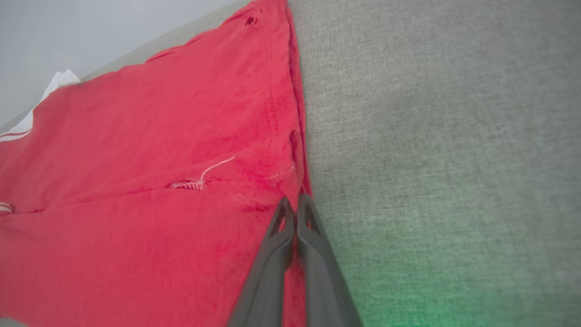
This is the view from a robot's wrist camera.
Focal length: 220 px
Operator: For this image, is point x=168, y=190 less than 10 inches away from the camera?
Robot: yes
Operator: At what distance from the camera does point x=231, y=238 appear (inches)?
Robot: 4.1 inches
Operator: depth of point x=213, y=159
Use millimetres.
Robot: 127 millimetres
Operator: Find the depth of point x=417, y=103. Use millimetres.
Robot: 115 millimetres
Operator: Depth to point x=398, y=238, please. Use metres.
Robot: 0.095 metres
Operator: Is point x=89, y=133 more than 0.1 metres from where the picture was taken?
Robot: yes
